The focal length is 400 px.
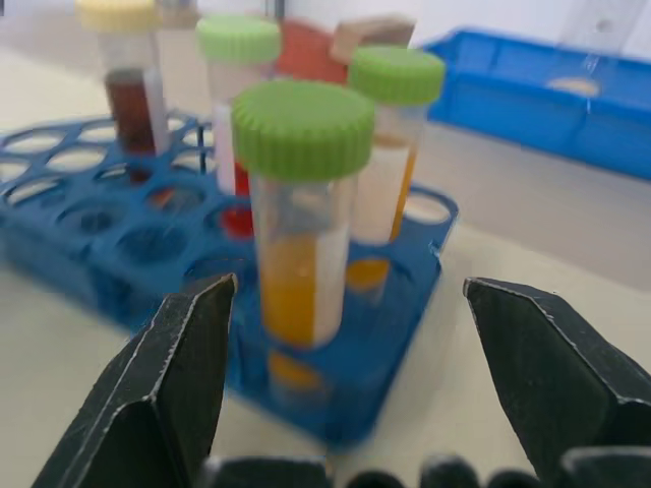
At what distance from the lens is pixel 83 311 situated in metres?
0.193

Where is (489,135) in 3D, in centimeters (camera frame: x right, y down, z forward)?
(17.1, -11.0, 40.6)

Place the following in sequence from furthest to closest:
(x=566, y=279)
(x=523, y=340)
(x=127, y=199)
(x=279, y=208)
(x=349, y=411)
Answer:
(x=566, y=279) > (x=127, y=199) > (x=349, y=411) > (x=279, y=208) > (x=523, y=340)

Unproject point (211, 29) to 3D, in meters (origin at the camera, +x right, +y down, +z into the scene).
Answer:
(-0.042, -0.081, 0.150)

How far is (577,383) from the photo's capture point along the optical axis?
0.206 ft

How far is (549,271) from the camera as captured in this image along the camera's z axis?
24.7 centimetres

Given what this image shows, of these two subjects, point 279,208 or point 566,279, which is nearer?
point 279,208

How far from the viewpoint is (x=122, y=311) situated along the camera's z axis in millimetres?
172

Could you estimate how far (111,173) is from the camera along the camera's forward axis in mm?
214

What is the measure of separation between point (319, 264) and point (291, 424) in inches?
3.09

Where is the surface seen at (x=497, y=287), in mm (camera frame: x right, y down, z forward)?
(38, 10, 87)

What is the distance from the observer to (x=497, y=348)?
8.7 centimetres

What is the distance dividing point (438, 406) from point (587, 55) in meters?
0.473

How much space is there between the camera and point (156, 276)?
0.148m

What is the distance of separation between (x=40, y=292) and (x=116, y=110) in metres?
0.100

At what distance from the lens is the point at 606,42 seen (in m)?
0.440

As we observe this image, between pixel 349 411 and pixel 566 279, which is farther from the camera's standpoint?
pixel 566 279

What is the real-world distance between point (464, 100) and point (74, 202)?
35.3 centimetres

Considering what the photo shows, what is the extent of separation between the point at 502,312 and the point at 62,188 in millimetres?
207

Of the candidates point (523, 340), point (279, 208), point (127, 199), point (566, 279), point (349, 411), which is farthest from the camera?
point (566, 279)

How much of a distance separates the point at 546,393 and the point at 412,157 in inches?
4.22

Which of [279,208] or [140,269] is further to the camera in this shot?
[140,269]

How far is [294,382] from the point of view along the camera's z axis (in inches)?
5.72
